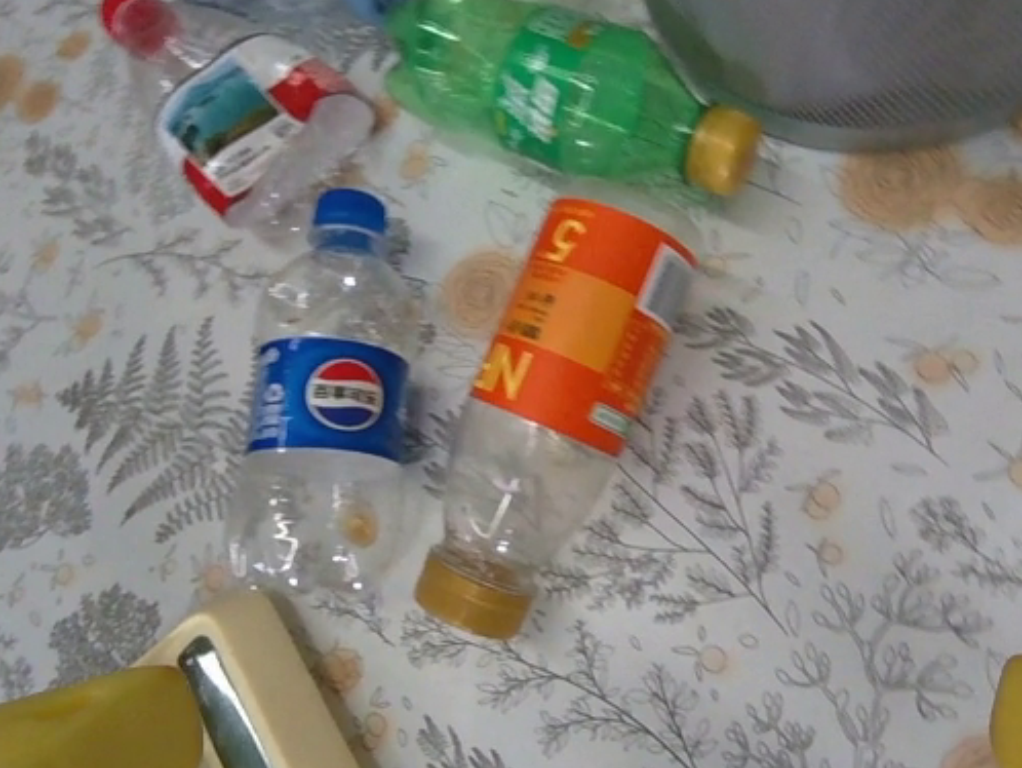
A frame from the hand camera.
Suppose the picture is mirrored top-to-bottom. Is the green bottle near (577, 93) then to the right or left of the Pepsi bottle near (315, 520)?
Right.
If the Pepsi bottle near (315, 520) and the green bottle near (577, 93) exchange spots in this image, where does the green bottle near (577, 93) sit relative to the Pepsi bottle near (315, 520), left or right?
Left.
